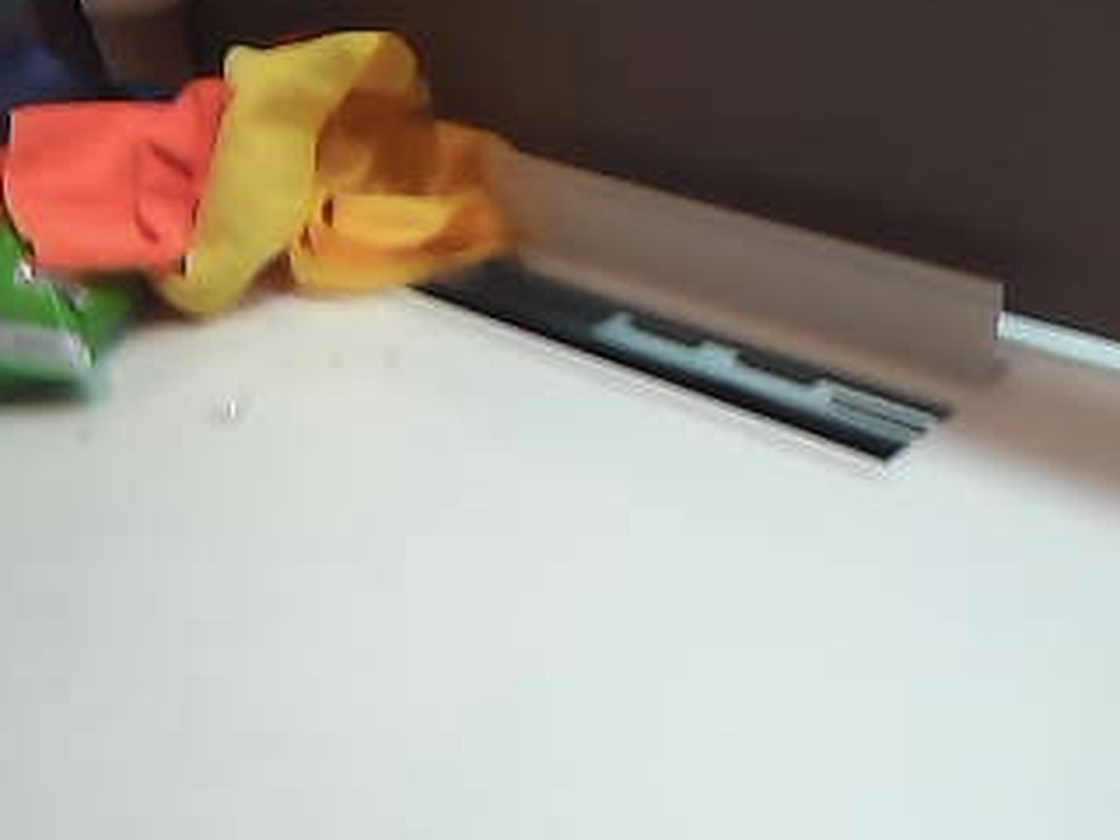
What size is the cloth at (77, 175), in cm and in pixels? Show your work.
Physical size ≈ 11.1 cm
Edges: (1, 175), (208, 175)
Size in pixels = 208 − 1 = 207 px
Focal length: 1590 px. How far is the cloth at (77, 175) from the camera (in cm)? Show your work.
Depth = focal length × physical size / size in pixels = 1590 × 11.1 / 207 = 85.3 cm
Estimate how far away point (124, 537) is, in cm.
74.5
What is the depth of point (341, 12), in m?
1.023
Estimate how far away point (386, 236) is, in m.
0.943
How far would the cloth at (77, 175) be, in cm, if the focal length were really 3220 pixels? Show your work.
Depth = focal length × physical size / size in pixels = 3220 × 11.1 / 207 = 172.7 cm
